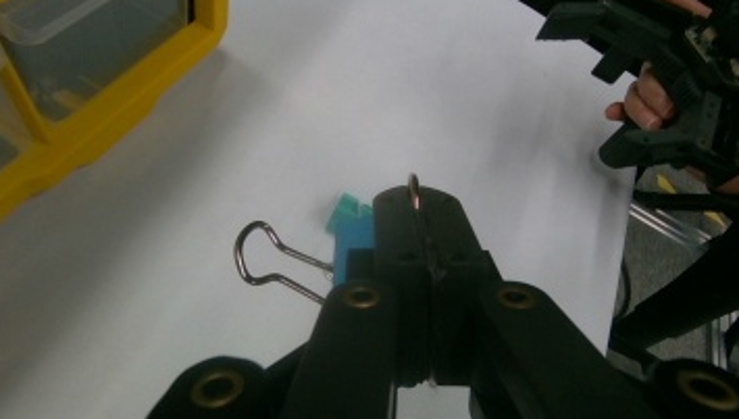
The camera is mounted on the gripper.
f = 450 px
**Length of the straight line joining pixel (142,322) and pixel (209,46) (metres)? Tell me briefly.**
About 0.178 m, straight-line.

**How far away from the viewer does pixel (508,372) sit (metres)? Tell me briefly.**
Estimated at 0.063 m.

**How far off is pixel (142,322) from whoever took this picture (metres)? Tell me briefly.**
The depth is 0.225 m.

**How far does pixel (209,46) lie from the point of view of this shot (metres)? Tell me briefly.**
Its depth is about 0.296 m.

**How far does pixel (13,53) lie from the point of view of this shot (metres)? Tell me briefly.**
The depth is 0.182 m.

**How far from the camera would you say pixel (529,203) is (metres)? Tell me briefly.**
It's roughly 0.337 m from the lens.

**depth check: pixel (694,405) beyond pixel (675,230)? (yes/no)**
no

